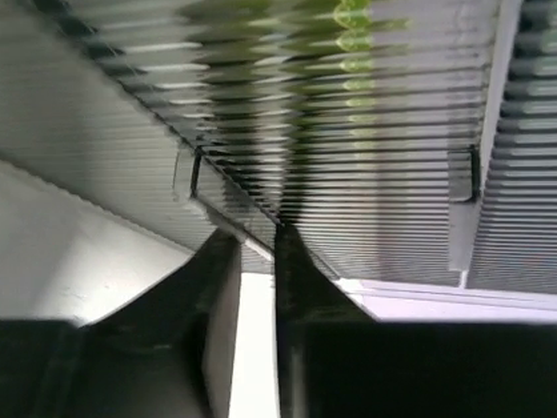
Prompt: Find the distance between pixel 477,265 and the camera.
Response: Along the camera's viewing axis, pixel 477,265 is 6.9 inches out.

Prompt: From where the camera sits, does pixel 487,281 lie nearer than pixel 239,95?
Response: no

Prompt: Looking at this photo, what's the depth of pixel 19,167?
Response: In this image, the depth of pixel 19,167 is roughly 5.1 inches.

